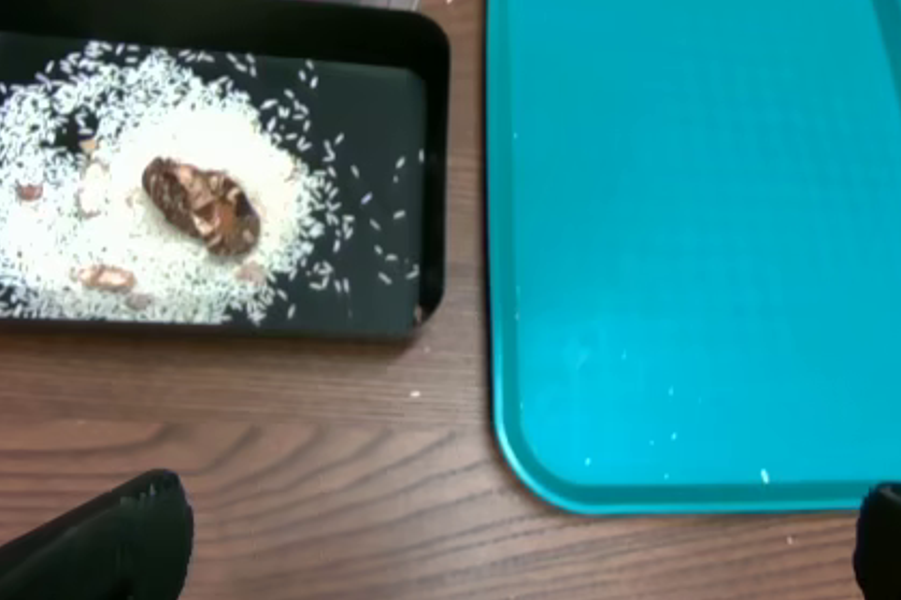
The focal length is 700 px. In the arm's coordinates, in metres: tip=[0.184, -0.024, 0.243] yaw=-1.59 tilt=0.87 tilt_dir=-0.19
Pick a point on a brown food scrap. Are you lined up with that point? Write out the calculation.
Brown food scrap: pixel (203, 203)
Going straight down, the gripper lands at: (417, 539)
Offset right in the image ≈ -0.115 m
Offset up in the image ≈ 0.150 m
Image right, in the arm's axes = (cos(yaw), sin(yaw)) = (cos(-1.59), sin(-1.59)) = (-0.019, -1.000)
Image up, in the arm's axes = (-sin(yaw), cos(yaw)) = (1.000, -0.019)
Move = offset right · image right + offset up · image up = -0.115 · (-0.019, -1.000) + 0.150 · (1.000, -0.019) = (0.152, 0.112) m
Target = tip + move = (0.184, -0.024) + (0.152, 0.112) = (0.336, 0.088) m
Length of the move = √(0.152² + 0.112²) = 0.189 m
Lined up (within 0.02 m)? 0.189 ≥ 0.02, so no
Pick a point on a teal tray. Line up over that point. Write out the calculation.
Teal tray: pixel (751, 364)
Going straight down, the gripper lands at: (417, 539)
Offset right in the image ≈ 0.178 m
Offset up in the image ≈ 0.092 m
Image right, in the arm's axes = (cos(yaw), sin(yaw)) = (cos(-1.59), sin(-1.59)) = (-0.019, -1.000)
Image up, in the arm's axes = (-sin(yaw), cos(yaw)) = (1.000, -0.019)
Move = offset right · image right + offset up · image up = 0.178 · (-0.019, -1.000) + 0.092 · (1.000, -0.019) = (0.089, -0.180) m
Target = tip + move = (0.184, -0.024) + (0.089, -0.180) = (0.273, -0.204) m
Length of the move = √(0.089² + (-0.180)²) = 0.201 m
Lined up to begin with (within 0.02 m)? 0.201 ≥ 0.02, so no
